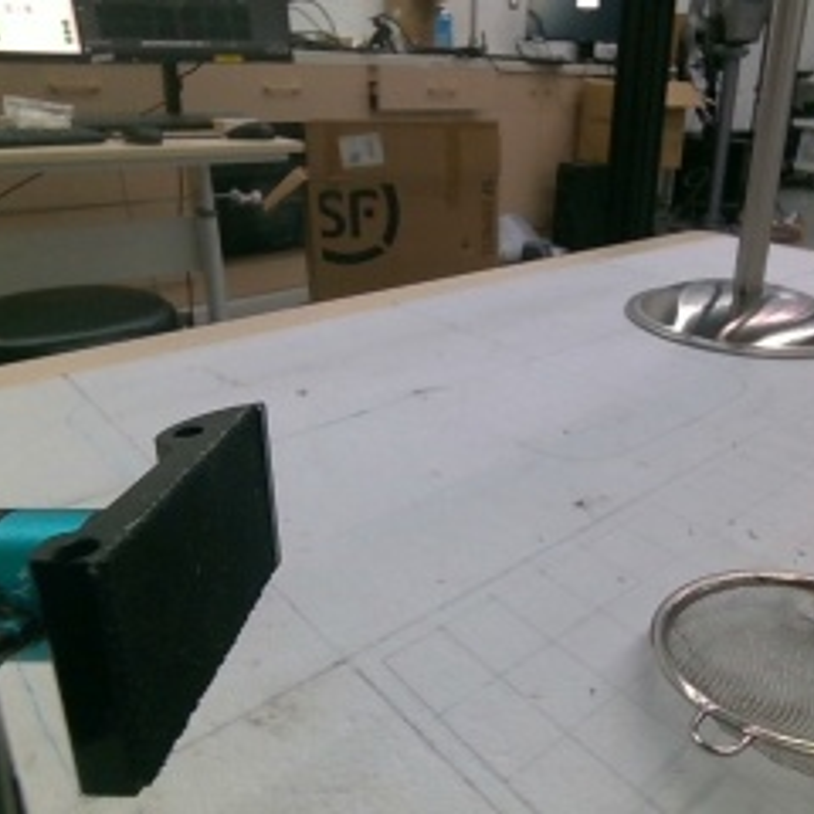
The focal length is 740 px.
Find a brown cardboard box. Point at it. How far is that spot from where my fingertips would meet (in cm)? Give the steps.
Where the fingertips would meet: at (562, 447), depth ≈ 11.2 cm
Brown cardboard box: at (408, 198), depth ≈ 191.9 cm
Ahead = object depth - fingertip depth = 191.9 - 11.2 = 180.7 cm
Right of the fingertips ≈ -22.8 cm
Down from the fingertips ≈ -54.3 cm
Total distance = sqrt(ahead^2 + right^2 + down^2) = sqrt(180.7^2 + (-22.8)^2 + (-54.3)^2) = 190.1 cm
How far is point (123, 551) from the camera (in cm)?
6.5
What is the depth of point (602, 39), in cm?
337.8
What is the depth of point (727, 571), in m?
0.228
